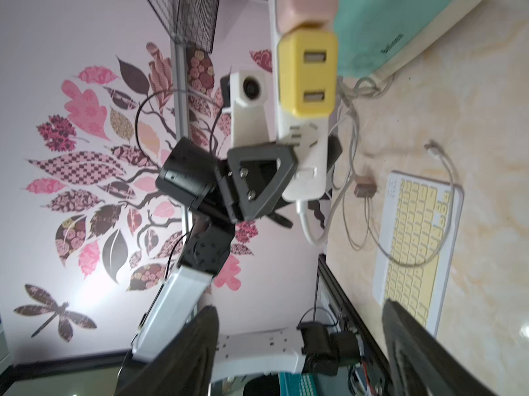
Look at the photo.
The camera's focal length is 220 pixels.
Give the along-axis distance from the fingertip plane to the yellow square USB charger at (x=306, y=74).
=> approx. 6.9 centimeters
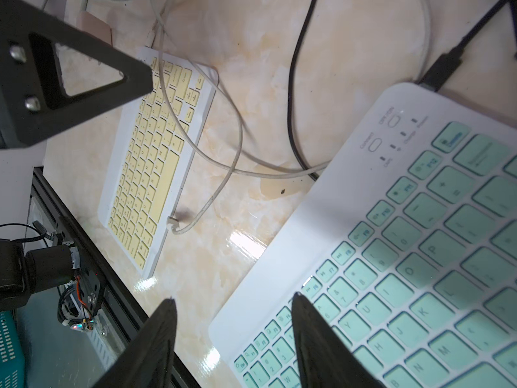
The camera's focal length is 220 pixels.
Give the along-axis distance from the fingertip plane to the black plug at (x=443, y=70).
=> approx. 7.2 centimeters
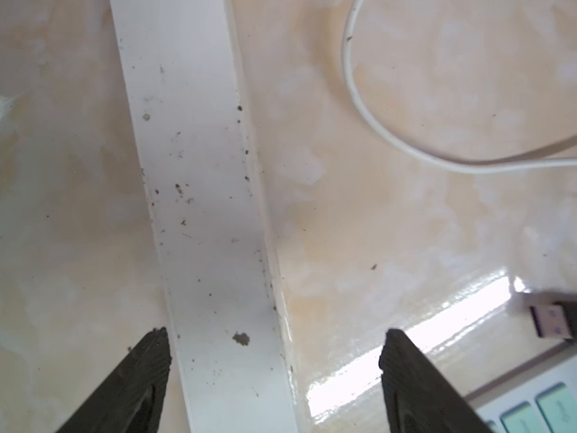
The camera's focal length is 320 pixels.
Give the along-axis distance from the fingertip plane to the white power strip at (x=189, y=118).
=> approx. 5.4 centimeters
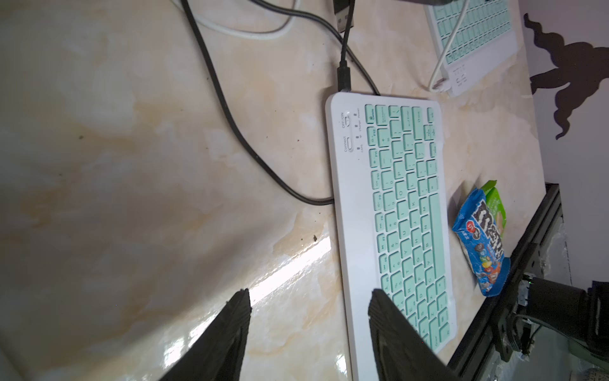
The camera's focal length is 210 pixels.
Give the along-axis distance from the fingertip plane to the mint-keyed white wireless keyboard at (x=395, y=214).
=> approx. 9.7 centimeters
